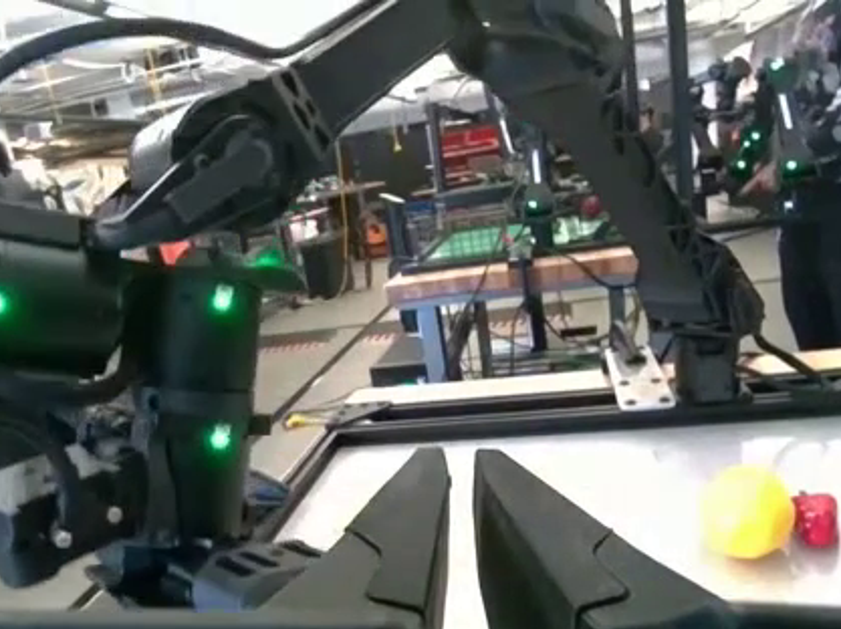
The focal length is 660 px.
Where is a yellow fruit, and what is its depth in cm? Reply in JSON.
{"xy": [749, 511], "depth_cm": 38.1}
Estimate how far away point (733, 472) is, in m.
0.406
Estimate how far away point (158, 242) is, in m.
0.260
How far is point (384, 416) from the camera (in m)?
0.716
